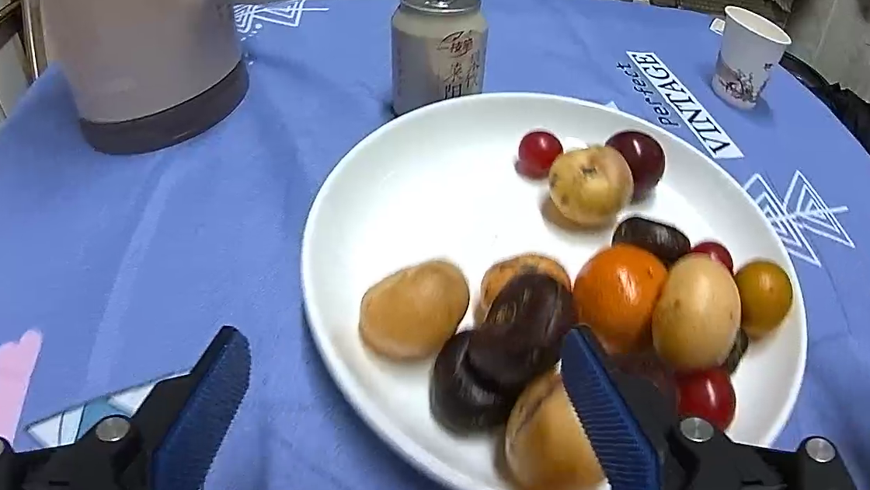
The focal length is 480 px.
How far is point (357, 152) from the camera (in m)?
0.25
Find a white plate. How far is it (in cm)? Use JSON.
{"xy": [428, 186], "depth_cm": 27.2}
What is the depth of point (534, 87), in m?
0.38
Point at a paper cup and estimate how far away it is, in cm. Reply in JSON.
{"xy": [752, 46], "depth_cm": 33.2}
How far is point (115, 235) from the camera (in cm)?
25.9
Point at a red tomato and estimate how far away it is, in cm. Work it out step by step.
Pixel: (541, 148)
Edge pixels: (522, 175), (550, 133)
Span in the image = sqrt((550 - 522)^2 + (175 - 133)^2) = 50 px
Actual span ≈ 3.0 cm
Distance = focal length * actual span / span in the image = 480 * 3.0 / 50 = 28.8 cm
